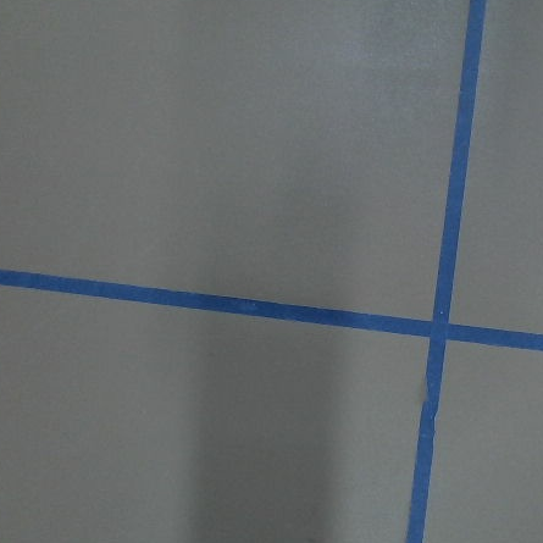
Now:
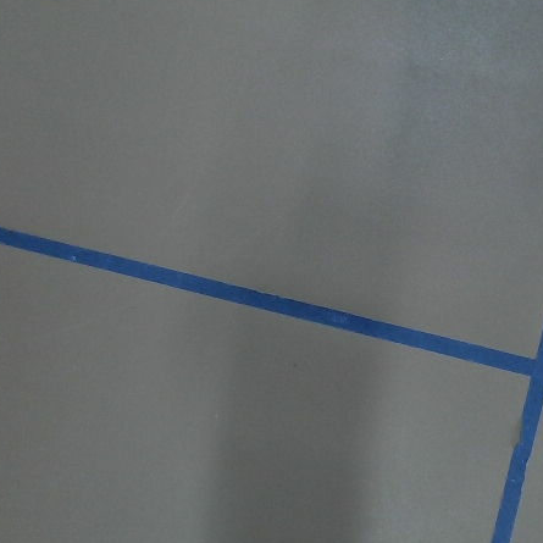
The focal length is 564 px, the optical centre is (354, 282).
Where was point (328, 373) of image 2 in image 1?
[244, 359]
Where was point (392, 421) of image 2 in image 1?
[307, 395]
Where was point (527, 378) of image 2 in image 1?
[427, 340]
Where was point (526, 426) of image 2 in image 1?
[431, 384]
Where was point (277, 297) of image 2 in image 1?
[188, 293]
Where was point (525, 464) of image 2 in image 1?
[434, 419]
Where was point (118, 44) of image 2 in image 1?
[12, 75]
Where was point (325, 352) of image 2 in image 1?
[238, 339]
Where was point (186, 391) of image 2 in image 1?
[113, 391]
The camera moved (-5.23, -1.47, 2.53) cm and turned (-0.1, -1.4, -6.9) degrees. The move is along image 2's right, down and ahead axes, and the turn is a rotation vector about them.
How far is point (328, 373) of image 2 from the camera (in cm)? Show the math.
In image 1: (244, 359)
Lens distortion: small
Without the rotation = (244, 359) rotated by (0.1, 1.4, 6.9) degrees = (250, 345)
Shift in x = 250 - 328 = -78 px
Pixels from centre = 250 - 354 = -104 px
Depth = (focal length * move right - pixels from centre * move ahead) / shift = (564 * (-5.23) - (-104) * 2.53) / (-78) = (-2949.72 - (-263.12)) / (-78) = -2686.6 / (-78) = 34.4 cm
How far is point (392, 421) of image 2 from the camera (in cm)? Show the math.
In image 1: (307, 395)
Lens distortion: small
Without the rotation = (307, 395) rotated by (0.1, 1.4, 6.9) degrees = (308, 388)
Shift in x = 308 - 392 = -84 px
Pixels from centre = 308 - 354 = -46 px
Depth = (focal length * move right - pixels from centre * move ahead) / shift = (564 * (-5.23) - (-46) * 2.53) / (-84) = (-2949.72 - (-116.38)) / (-84) = -2833.34 / (-84) = 33.7 cm
